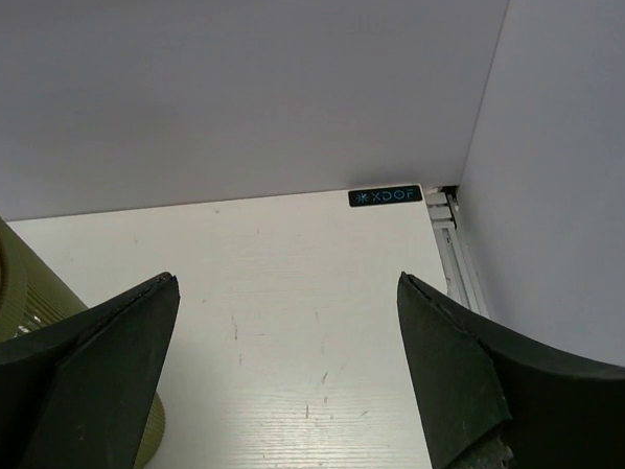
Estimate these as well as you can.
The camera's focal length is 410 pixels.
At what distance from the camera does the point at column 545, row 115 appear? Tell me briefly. The estimated depth of the point at column 545, row 115 from the camera is 382 millimeters.
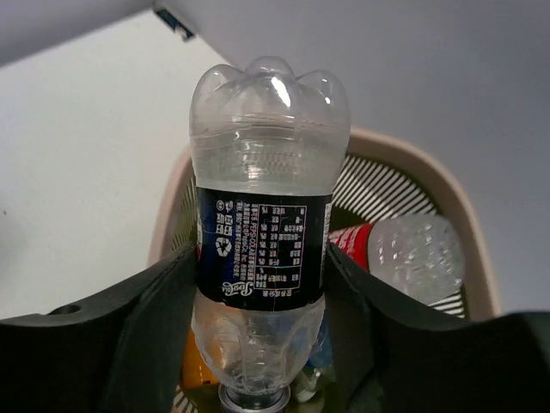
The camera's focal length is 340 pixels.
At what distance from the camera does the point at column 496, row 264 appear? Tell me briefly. The estimated depth of the point at column 496, row 264 from the camera is 561 millimeters.
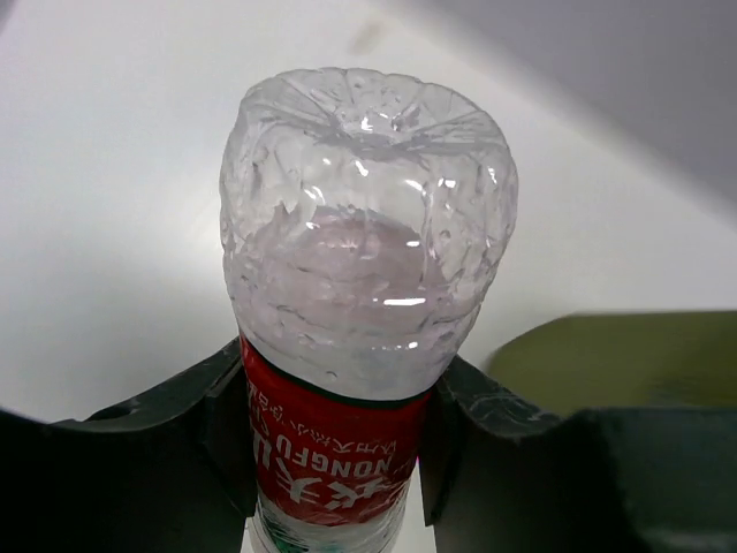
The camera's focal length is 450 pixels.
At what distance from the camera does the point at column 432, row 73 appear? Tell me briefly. The estimated depth of the point at column 432, row 73 from the camera is 454 millimeters.
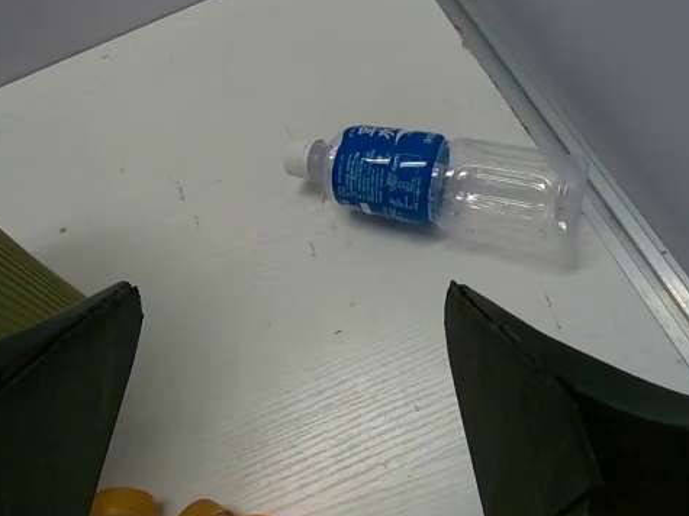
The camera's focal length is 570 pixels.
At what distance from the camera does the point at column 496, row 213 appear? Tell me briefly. The estimated depth of the point at column 496, row 213 from the camera is 418 millimeters.
